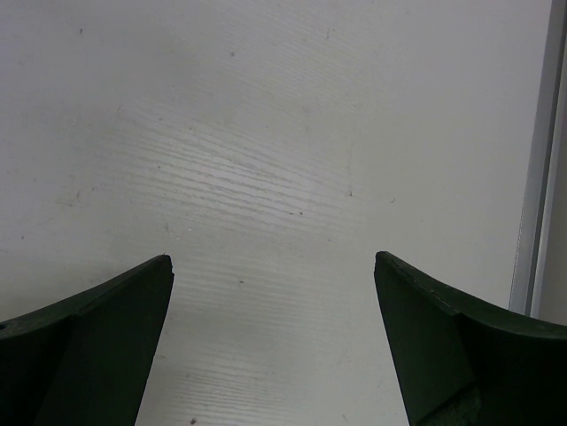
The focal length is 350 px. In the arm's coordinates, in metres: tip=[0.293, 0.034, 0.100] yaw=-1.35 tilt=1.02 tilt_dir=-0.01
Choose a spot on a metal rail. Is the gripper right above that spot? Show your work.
Metal rail: pixel (539, 160)
Spot straight below the gripper: (235, 258)
Gap right in the image ≈ 0.303 m
Gap up in the image ≈ 0.091 m
Image right, in the arm's axes = (cos(yaw), sin(yaw)) = (cos(-1.35), sin(-1.35)) = (0.219, -0.976)
Image up, in the arm's axes = (-sin(yaw), cos(yaw)) = (0.976, 0.219)
Move = gap right · image right + gap up · image up = 0.303 · (0.219, -0.976) + 0.091 · (0.976, 0.219) = (0.155, -0.276) m
New position = tip + move = (0.293, 0.034) + (0.155, -0.276) = (0.448, -0.242) m
Length of the move = √(0.155² + (-0.276)²) = 0.317 m
Lined up (within 0.02 m)? 0.317 ≥ 0.02, so no
